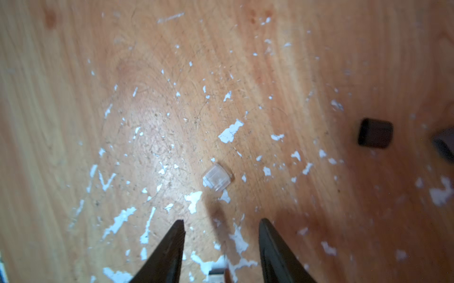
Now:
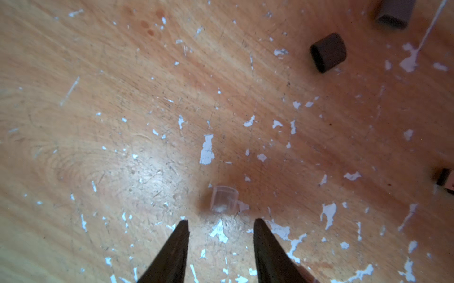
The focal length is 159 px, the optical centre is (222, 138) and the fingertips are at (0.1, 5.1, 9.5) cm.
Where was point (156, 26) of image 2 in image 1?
[259, 19]
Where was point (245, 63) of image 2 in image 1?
[304, 92]
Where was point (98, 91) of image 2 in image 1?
[189, 31]
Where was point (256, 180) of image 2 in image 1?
[249, 185]
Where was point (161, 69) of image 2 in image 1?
[241, 50]
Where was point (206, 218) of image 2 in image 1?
[191, 181]
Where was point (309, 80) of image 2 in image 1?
[345, 143]
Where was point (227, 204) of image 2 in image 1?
[215, 184]
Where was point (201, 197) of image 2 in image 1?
[200, 163]
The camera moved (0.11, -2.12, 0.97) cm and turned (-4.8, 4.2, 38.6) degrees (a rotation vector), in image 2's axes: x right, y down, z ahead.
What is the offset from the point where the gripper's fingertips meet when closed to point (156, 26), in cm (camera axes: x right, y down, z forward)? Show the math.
Match in image 1: (259, 19)
Lens distortion: small
With the camera's turn undone = (259, 19) rotated by (4.8, -4.2, -38.6) degrees = (157, 4)
Parallax in y = 4 - 26 = -22 px
Pixels from centre = 4 - 138 = -134 px
Depth = (focal length · move down - pixels from centre · move ahead) / parallax = (159 · (-2.12) - (-134) · 0.97) / (-22) = (-337.08 - (-129.98)) / (-22) = -207.1 / (-22) = 9.4 cm
Right of the camera ≈ -3.9 cm
Down from the camera ≈ -6.2 cm
From the fingertips = (right, down, depth) - fingertips = (-3.9, -6.2, 9.4) - (0.1, 5.1, 9.5) = (-4.0, -11.3, -0.1) cm
Would closing now pinch that exact spot? no
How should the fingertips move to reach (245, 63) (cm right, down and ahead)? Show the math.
Match in image 1: (304, 92)
Lens distortion: small, but non-square pixels can throw off triangulation
Depth by eye ≈ 10.1 cm
Right of the camera ≈ 1.5 cm
Down from the camera ≈ -4.4 cm
From the fingertips = (right, down, depth) - fingertips = (1.5, -4.4, 10.1) - (0.1, 5.1, 9.5) = (1.4, -9.5, 0.6) cm
Would closing now pinch that exact spot? no
